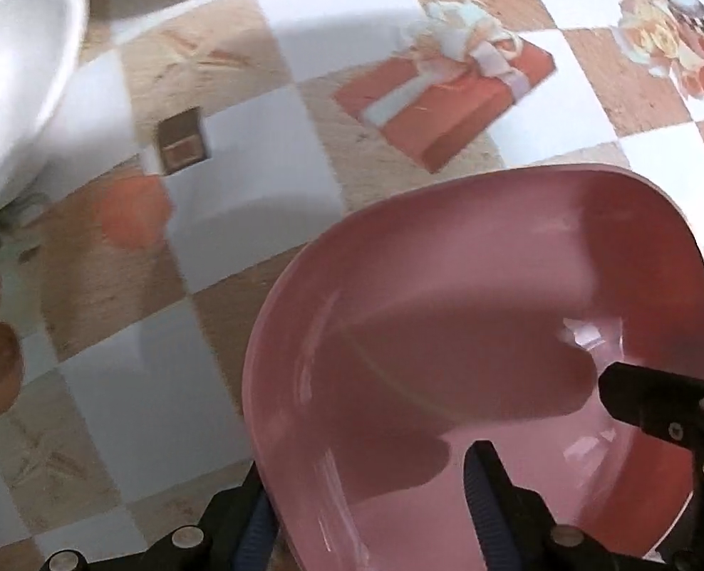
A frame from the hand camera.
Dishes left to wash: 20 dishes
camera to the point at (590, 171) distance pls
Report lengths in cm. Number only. 10.8
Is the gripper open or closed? It looks open
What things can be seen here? There is a pink dish, part of a white dish, a small dark square object, a patterned checkered tablecloth and black gripper parts.
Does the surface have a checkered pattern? Yes, it does
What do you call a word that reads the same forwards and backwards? A word that reads the same both ways is called a palindrome.
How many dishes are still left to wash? There are 20 dishes left to wash.
